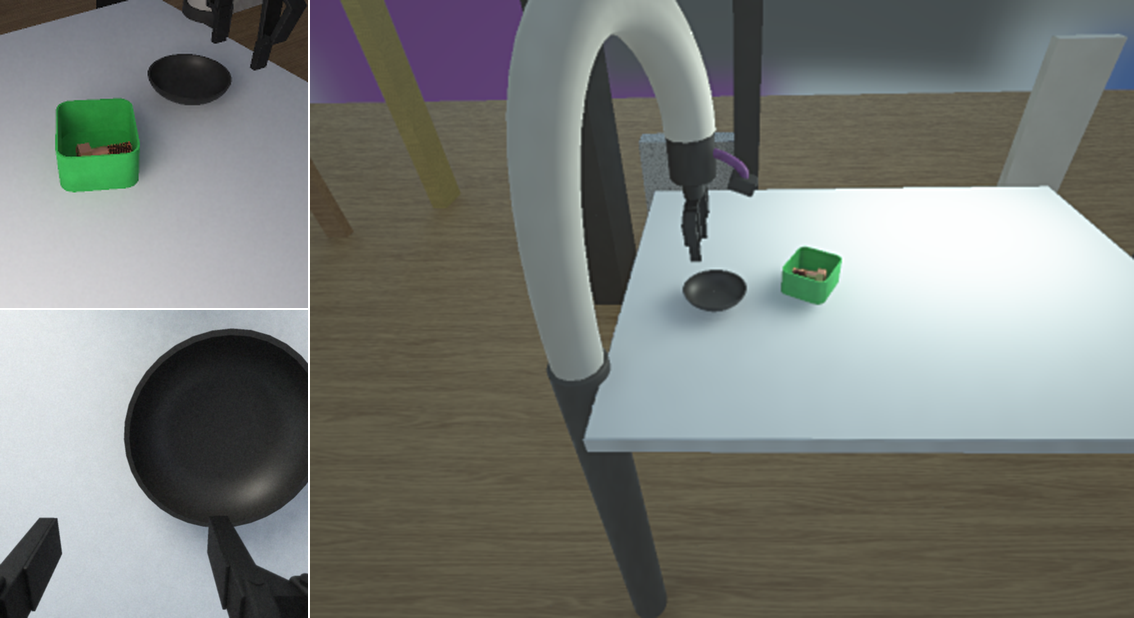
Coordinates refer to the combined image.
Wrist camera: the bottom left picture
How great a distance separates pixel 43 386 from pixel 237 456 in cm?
12.9

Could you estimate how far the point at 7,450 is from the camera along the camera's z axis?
200 mm

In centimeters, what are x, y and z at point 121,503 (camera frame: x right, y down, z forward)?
(-2.3, 2.8, 21.1)

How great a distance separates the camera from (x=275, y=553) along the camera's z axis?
0.221 metres

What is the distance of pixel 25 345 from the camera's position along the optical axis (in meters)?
0.179

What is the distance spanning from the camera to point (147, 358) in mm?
180

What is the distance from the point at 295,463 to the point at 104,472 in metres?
0.120

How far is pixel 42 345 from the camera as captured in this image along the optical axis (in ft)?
0.587

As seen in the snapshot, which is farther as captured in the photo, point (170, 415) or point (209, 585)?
point (209, 585)

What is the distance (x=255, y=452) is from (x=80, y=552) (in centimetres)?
14.3

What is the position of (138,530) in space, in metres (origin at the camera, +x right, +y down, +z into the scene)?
(-0.011, 0.047, 0.217)

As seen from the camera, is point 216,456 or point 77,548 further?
point 77,548

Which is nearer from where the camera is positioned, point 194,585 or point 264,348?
point 264,348

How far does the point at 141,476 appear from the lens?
0.178 metres

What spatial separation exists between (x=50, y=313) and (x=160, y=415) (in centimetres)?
8.5

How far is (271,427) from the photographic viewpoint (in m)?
0.187

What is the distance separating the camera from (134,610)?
0.786 ft
